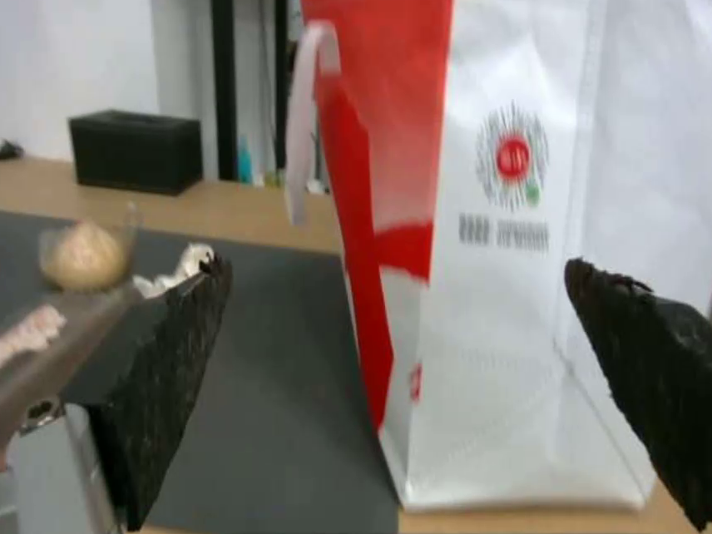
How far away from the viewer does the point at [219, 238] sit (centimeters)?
about 63.0 centimeters

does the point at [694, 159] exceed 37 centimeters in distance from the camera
no

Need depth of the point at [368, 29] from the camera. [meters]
about 0.257 meters

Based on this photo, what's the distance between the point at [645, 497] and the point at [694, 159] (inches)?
about 7.8 inches

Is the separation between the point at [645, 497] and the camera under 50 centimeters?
yes

